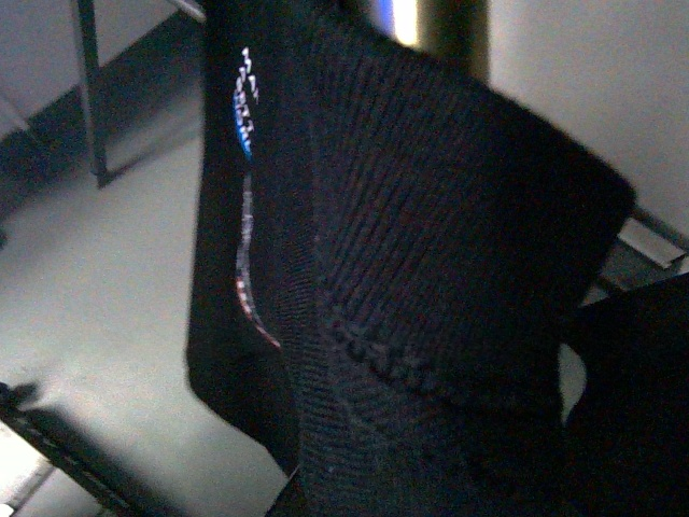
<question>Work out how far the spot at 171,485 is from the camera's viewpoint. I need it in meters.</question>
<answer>about 0.906 metres</answer>
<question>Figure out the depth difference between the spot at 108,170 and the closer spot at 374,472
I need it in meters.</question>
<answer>about 1.107 metres</answer>
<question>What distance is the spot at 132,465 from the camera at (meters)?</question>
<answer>about 0.910 metres</answer>
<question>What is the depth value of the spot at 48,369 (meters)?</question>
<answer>about 0.963 metres</answer>
